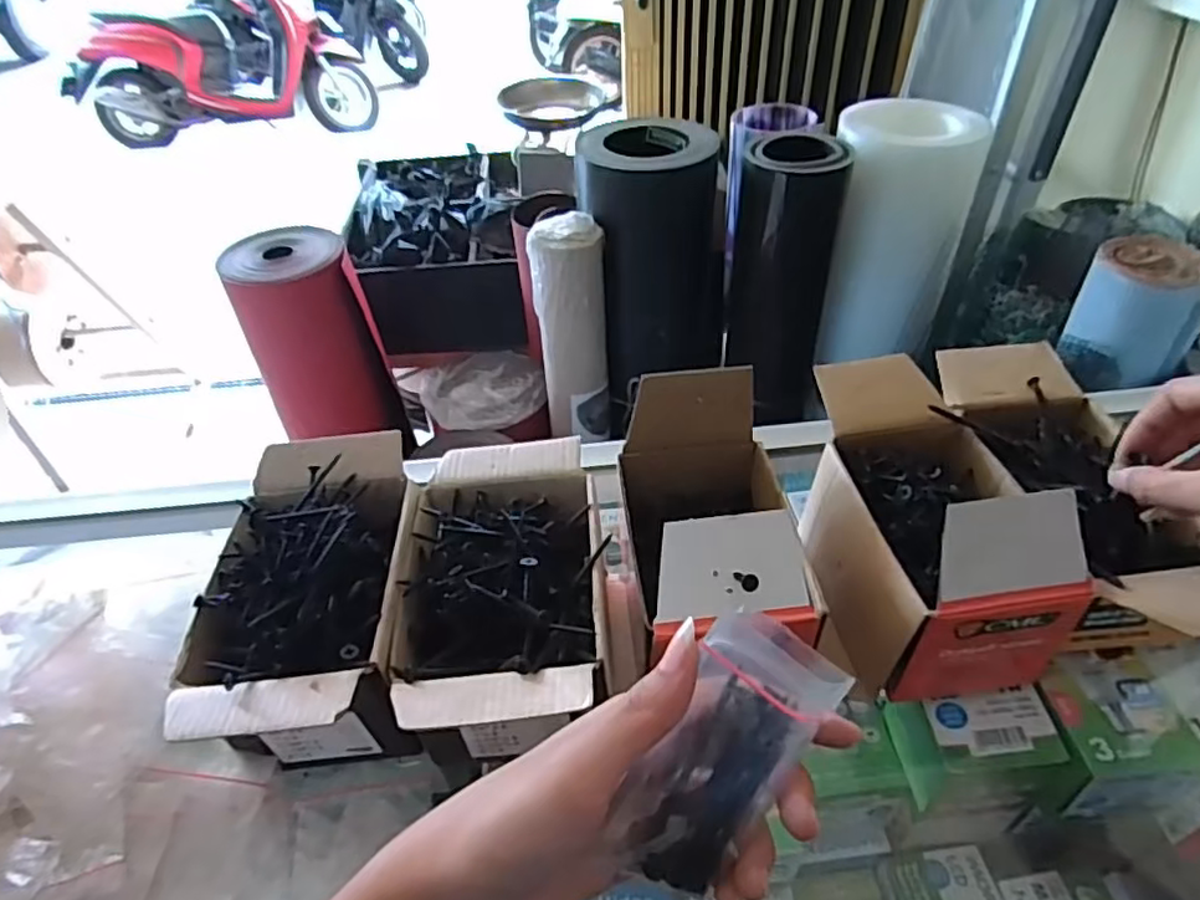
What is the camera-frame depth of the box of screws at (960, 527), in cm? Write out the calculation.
Edge pixels: (904, 355), (904, 701)
Physical size parallel to the image plane ≈ 18.8 cm
Apparent size = 701 - 355 = 346 px
Focal length ≈ 730 px
Depth = focal length · physical size / apparent size = 730 · 18.8 / 346 = 39.7 cm
